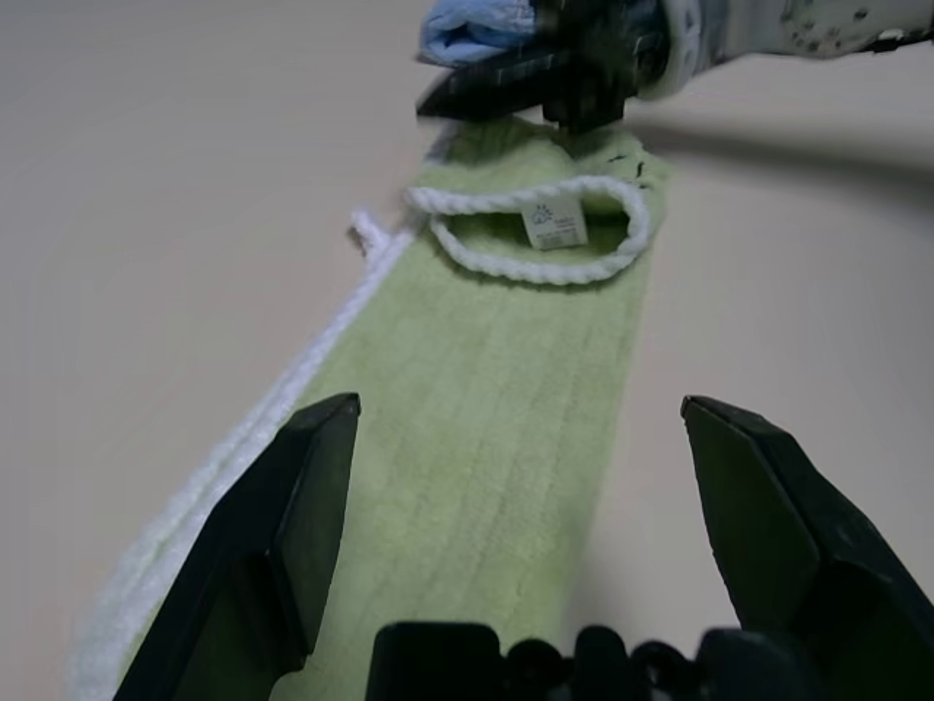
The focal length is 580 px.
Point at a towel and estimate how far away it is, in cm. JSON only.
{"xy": [488, 376], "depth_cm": 23.4}
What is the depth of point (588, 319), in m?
0.259
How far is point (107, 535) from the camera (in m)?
0.196
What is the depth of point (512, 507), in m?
0.197
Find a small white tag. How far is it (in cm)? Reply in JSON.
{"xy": [552, 219], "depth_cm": 26.7}
